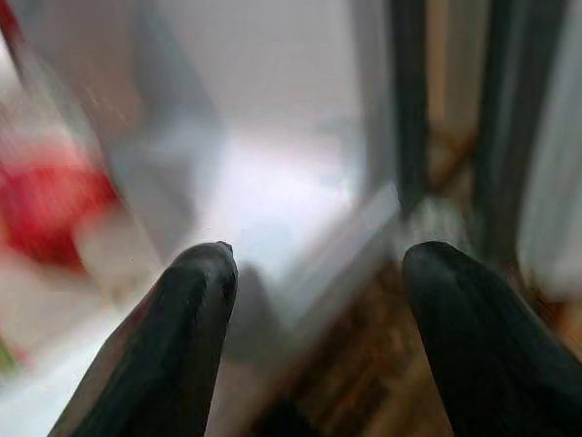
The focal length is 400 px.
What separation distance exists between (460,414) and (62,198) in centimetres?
10.3

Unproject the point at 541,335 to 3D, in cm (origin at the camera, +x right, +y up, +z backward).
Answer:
(3.9, -1.8, -6.2)

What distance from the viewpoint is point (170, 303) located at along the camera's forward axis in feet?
0.229

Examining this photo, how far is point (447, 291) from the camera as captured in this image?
79 mm

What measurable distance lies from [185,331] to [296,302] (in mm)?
72

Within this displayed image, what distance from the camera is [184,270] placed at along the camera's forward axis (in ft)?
0.263

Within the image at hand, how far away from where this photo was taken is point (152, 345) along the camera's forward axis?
0.062 meters

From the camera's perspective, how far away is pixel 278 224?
0.522 ft

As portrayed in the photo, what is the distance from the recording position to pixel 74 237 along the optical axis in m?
0.106

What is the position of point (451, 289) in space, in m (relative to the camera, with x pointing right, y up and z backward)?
(0.031, -0.014, -0.077)

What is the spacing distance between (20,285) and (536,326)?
118 mm

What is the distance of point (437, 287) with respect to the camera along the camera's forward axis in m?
0.084

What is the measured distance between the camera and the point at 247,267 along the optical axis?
144mm

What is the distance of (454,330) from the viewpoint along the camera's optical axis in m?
0.075

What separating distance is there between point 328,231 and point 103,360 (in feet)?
0.334

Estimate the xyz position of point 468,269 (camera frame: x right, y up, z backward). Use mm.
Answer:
(34, -10, -77)
